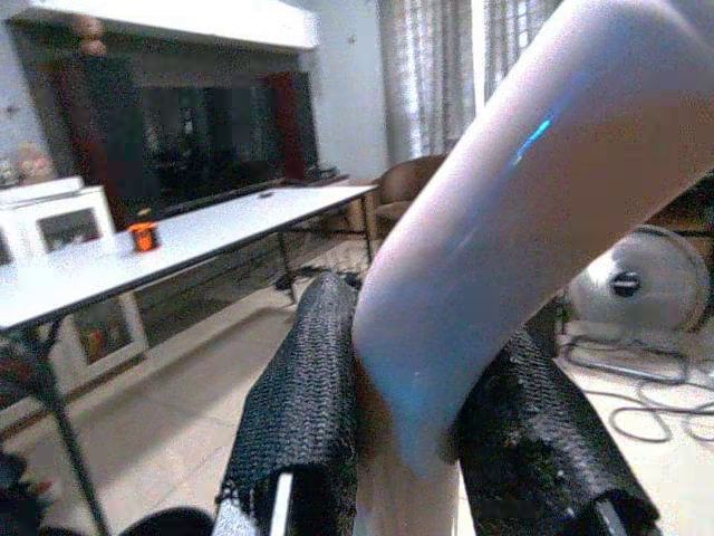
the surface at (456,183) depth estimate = 6.3 centimeters.
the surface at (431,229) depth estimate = 6.3 centimeters.
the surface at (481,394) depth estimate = 6.4 centimeters.
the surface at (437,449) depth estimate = 7.3 centimeters.
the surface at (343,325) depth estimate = 7.7 centimeters.
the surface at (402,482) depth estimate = 7.6 centimeters.
